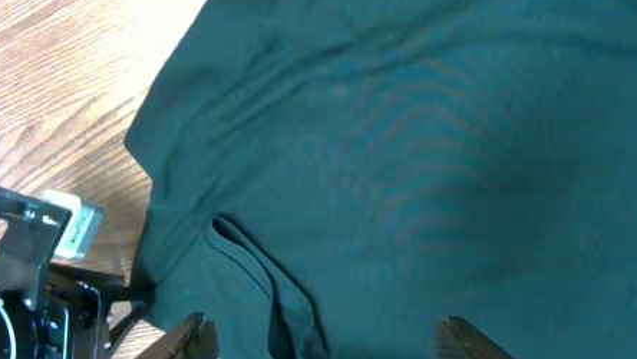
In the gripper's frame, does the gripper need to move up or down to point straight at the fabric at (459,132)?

down

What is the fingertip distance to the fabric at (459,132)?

9.8 in

